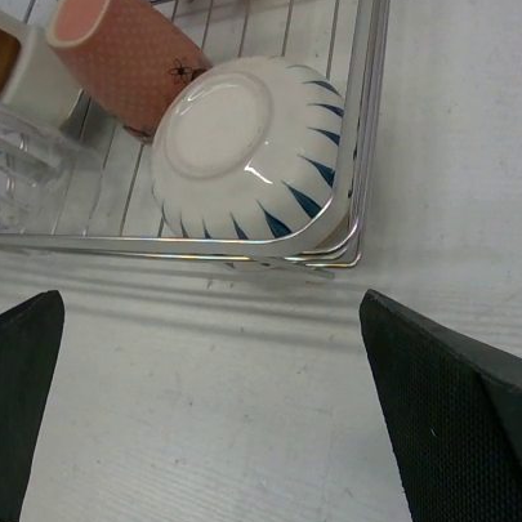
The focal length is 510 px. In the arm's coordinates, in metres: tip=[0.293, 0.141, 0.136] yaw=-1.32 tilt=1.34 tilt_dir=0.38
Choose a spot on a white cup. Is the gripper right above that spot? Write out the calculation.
White cup: at (248, 150)
Spot straight below the gripper: (335, 356)
Gap right in the image ≈ -0.006 m
Gap up in the image ≈ 0.075 m
Image right, in the arm's axes = (cos(yaw), sin(yaw)) = (cos(-1.32), sin(-1.32)) = (0.248, -0.969)
Image up, in the arm's axes = (-sin(yaw), cos(yaw)) = (0.969, 0.248)
Move = gap right × image right + gap up × image up = -0.006 × (0.248, -0.969) + 0.075 × (0.969, 0.248) = (0.071, 0.024) m
Target = tip + move = (0.293, 0.141) + (0.071, 0.024) = (0.364, 0.165) m
Distance to move = √(0.071² + 0.024²) = 0.075 m
Lined up (within 0.02 m)? 0.075 ≥ 0.02, so no
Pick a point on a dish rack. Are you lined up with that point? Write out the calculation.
Dish rack: at (111, 241)
Spot straight below the gripper: (335, 356)
Gap right in the image ≈ -0.056 m
Gap up in the image ≈ 0.034 m
Image right, in the arm's axes = (cos(yaw), sin(yaw)) = (cos(-1.32), sin(-1.32)) = (0.248, -0.969)
Image up, in the arm's axes = (-sin(yaw), cos(yaw)) = (0.969, 0.248)
Move = gap right × image right + gap up × image up = -0.056 × (0.248, -0.969) + 0.034 × (0.969, 0.248) = (0.019, 0.063) m
Target = tip + move = (0.293, 0.141) + (0.019, 0.063) = (0.312, 0.204) m
Distance to move = √(0.019² + 0.063²) = 0.066 m
Lined up (within 0.02 m)? 0.066 ≥ 0.02, so no
